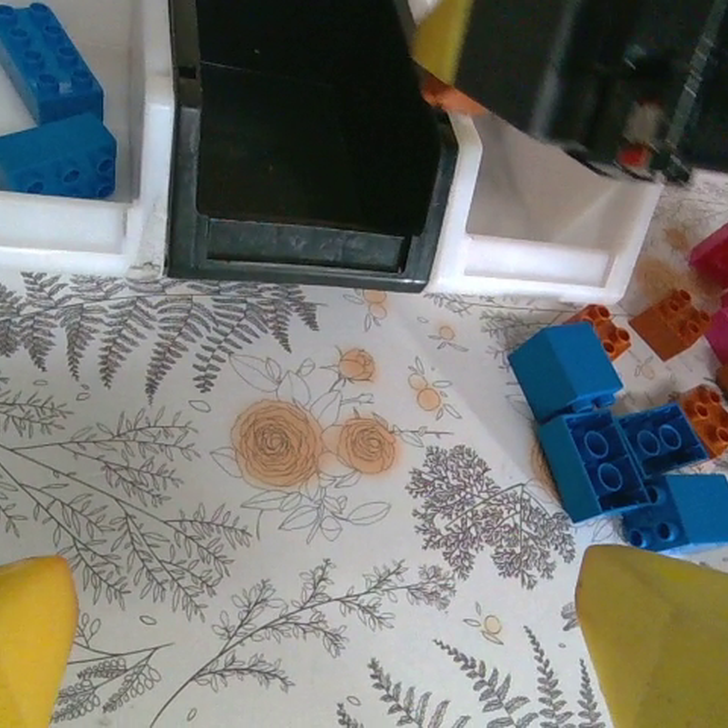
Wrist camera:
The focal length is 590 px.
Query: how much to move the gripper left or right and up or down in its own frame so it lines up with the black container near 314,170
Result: 0.3 cm left, 2.6 cm up
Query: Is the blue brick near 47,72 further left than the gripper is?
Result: Yes
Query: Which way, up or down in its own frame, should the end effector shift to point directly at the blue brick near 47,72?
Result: Up
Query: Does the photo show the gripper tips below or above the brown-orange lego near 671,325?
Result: Below
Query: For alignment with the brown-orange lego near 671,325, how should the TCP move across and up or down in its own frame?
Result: 20.4 cm right, 5.6 cm down
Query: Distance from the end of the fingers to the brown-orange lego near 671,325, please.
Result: About 32.6 cm
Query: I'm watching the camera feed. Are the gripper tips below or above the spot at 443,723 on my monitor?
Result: Above
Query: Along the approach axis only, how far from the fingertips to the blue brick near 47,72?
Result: About 23.7 cm
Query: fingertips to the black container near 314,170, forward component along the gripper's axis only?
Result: About 27.2 cm
